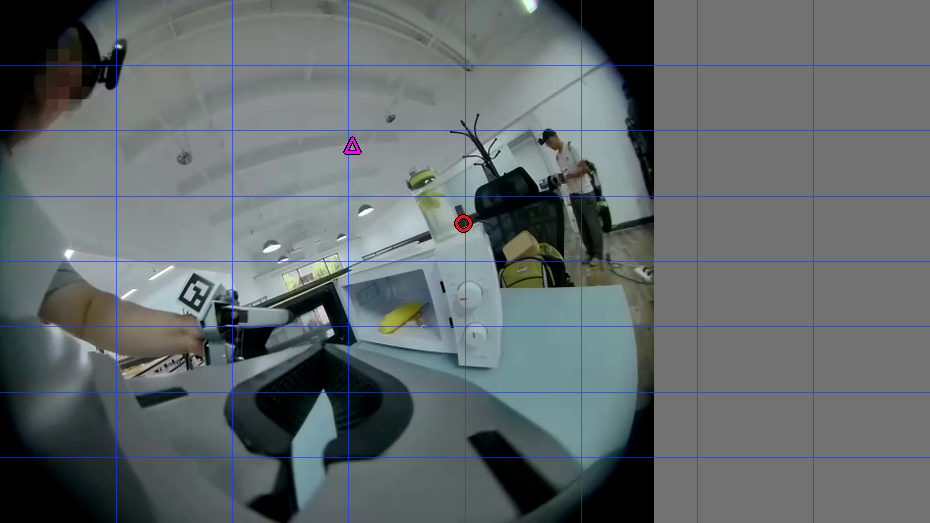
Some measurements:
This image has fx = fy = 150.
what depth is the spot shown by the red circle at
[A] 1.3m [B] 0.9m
B

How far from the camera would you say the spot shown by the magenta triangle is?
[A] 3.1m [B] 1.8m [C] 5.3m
A

